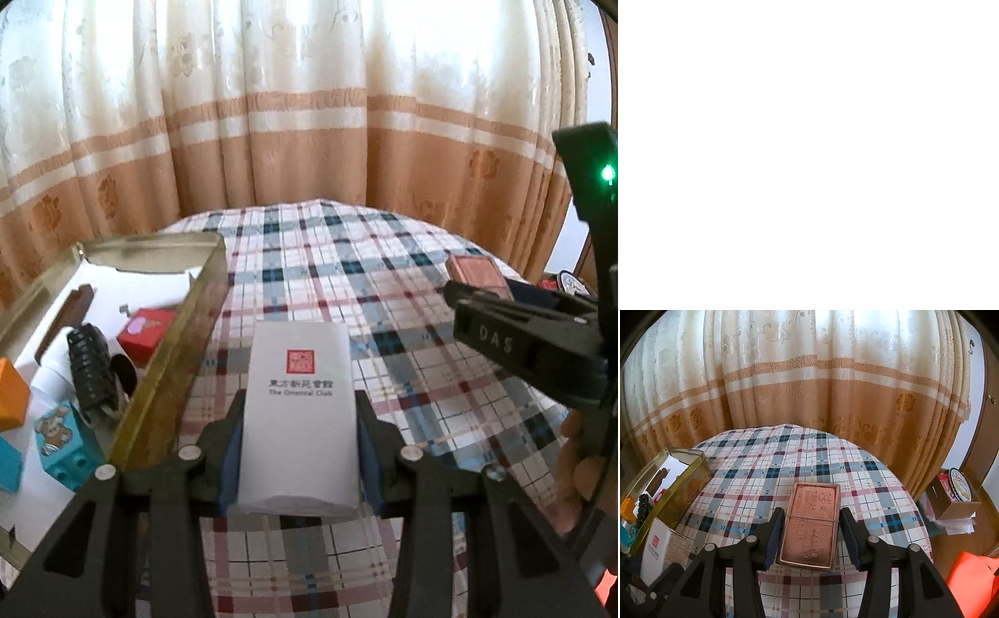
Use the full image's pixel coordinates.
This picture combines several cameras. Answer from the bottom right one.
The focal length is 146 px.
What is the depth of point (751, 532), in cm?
15.3
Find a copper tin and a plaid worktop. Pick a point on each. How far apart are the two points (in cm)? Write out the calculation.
Copper tin: pixel (810, 523), depth ≈ 10.5 cm
Plaid worktop: pixel (762, 475), depth ≈ 22.8 cm
Difference across the image ≈ 8.6 cm
Depth difference = 22.8 - 10.5 = 12.3 cm
Distance = sqrt(difference across the image^2 + depth difference^2) = sqrt(8.6^2 + 12.3^2) = 15.0 cm
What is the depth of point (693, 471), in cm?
17.9
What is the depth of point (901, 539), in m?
0.13
